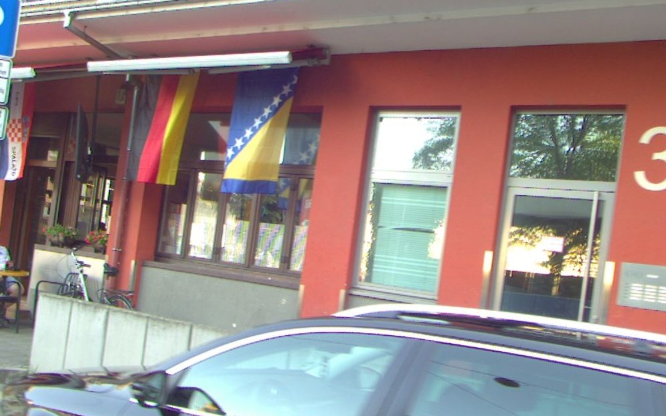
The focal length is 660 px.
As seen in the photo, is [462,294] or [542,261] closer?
[462,294]

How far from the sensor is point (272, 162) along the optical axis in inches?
321

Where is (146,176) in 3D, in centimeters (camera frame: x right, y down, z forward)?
(-241, -39, 860)

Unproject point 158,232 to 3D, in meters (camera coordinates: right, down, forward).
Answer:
(-2.48, 0.34, 9.45)

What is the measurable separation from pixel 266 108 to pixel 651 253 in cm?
452

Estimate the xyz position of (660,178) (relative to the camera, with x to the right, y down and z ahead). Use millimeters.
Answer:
(2993, -251, 6070)

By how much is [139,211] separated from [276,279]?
90.6 inches

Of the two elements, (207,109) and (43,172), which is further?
(43,172)

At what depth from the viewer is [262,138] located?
797 cm

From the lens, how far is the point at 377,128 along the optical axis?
7.72 m

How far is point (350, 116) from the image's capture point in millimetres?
7780

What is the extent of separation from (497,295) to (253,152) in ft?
10.7

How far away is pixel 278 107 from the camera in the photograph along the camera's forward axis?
8.02m

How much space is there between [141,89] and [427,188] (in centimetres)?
445

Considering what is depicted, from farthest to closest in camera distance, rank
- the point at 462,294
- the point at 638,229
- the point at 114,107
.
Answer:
the point at 114,107, the point at 462,294, the point at 638,229

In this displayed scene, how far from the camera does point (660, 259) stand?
19.6 ft

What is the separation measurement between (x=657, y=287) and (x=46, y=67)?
26.5 ft

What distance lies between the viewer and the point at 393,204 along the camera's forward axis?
24.9ft

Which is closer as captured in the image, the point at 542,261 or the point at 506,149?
the point at 506,149

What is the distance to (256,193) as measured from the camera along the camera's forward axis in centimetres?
815

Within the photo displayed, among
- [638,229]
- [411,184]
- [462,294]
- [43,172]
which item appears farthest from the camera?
[43,172]

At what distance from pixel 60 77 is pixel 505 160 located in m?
6.34

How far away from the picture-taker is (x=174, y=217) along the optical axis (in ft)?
31.6
